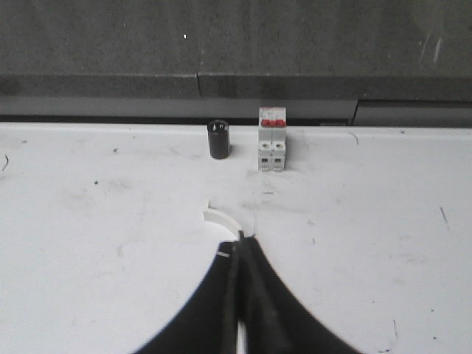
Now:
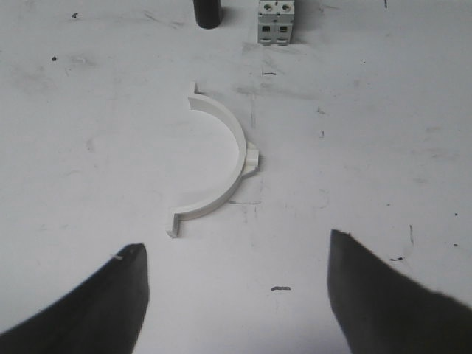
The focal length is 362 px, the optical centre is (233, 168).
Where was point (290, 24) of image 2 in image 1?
[283, 157]
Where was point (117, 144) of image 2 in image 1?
[143, 249]
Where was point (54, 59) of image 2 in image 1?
[96, 183]
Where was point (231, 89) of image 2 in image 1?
[237, 205]
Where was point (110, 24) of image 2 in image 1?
[142, 157]
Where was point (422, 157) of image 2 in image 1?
[398, 261]
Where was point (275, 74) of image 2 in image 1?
[273, 193]
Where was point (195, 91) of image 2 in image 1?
[209, 207]
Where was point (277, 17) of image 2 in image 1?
[273, 152]
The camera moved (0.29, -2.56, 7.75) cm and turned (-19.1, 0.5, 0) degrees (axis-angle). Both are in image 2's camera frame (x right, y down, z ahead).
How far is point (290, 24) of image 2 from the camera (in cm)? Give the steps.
In image 1: (283, 157)
Lens distortion: small
With the camera's turn undone = (283, 157) rotated by (19.1, -0.5, 0) degrees = (283, 30)
Disparity in x = 283 - 290 = -7 px, too small to triangulate
Depth ≈ 37.2 cm
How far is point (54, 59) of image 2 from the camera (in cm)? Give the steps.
In image 1: (96, 183)
Lens distortion: small
With the camera's turn undone = (96, 183) rotated by (19.1, -0.5, 0) degrees = (86, 59)
Disparity in x = 86 - 54 = 32 px
Pixels from centre = 86 - 233 = -147 px
Depth = (focal length × move right - pixels from centre × move ahead) / disparity = (362 × 0.29 - (-147) × 7.75) / 32 = (104.98 - (-1139.25)) / 32 = 1244.23 / 32 = 38.9 cm
